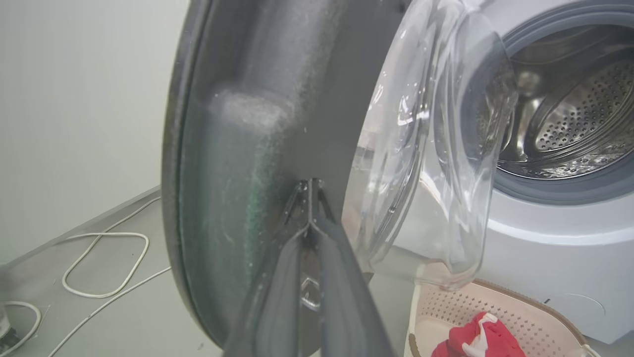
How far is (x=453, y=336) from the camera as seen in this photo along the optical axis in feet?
1.543

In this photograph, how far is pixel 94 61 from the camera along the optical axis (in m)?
0.633

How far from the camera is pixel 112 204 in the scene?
80.5 centimetres

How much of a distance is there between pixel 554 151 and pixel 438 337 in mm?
649

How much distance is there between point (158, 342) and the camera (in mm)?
523

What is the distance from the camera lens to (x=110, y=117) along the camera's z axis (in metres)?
0.710

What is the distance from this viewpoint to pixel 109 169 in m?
0.765

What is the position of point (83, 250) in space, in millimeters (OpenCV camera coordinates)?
(-727, 248, 738)

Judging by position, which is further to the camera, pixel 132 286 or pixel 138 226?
pixel 138 226

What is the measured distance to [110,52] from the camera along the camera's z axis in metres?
0.642

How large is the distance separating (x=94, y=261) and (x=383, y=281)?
33.13 inches

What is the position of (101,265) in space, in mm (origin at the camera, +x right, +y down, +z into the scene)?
(-625, 273, 691)

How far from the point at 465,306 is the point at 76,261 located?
106.3 centimetres

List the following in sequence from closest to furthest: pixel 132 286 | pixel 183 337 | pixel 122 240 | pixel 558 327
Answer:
pixel 558 327 < pixel 183 337 < pixel 132 286 < pixel 122 240

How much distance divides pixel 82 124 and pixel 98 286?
459 millimetres

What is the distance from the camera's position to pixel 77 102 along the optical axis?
2.151 ft

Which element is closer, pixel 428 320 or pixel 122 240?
pixel 428 320
